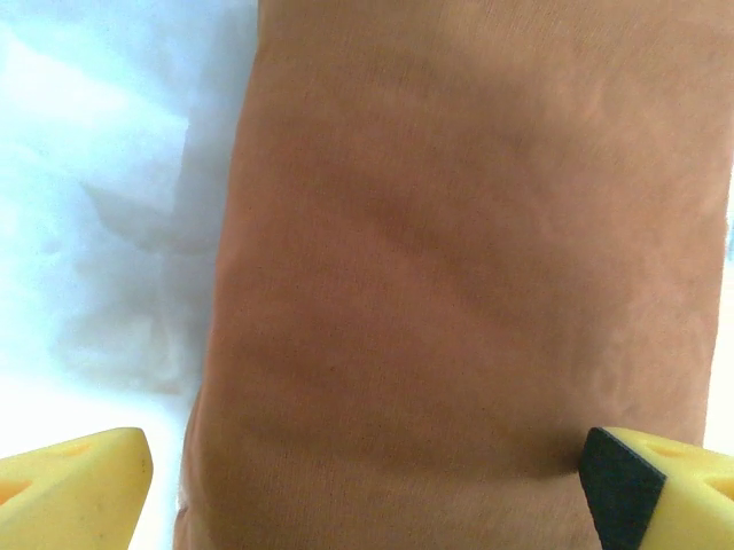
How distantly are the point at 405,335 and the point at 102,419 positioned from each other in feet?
0.31

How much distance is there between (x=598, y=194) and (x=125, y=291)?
13.0 centimetres

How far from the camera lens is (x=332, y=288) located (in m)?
0.09

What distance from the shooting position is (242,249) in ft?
0.31

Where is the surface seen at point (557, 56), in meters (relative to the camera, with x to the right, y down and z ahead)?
(0.046, -0.053, 0.107)

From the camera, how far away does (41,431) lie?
12.0 centimetres

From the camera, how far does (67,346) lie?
0.12 metres

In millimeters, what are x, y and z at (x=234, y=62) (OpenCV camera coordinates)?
(-43, -70, 144)

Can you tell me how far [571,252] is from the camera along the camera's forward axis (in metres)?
0.10

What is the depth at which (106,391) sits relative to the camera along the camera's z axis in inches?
5.02

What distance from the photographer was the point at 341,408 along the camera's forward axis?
0.09 meters

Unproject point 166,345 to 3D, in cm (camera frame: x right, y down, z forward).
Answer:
(-6.0, 2.0, 13.6)

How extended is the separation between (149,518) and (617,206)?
0.16 meters

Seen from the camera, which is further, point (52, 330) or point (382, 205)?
point (52, 330)

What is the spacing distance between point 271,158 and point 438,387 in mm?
60

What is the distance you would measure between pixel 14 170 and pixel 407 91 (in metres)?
0.10

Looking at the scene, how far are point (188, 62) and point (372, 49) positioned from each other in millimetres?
71

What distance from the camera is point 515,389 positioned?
0.10 m

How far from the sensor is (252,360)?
91 mm

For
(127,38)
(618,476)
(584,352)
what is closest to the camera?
(618,476)

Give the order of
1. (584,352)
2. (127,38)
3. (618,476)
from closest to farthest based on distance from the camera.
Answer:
(618,476), (584,352), (127,38)

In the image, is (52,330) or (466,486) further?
(52,330)
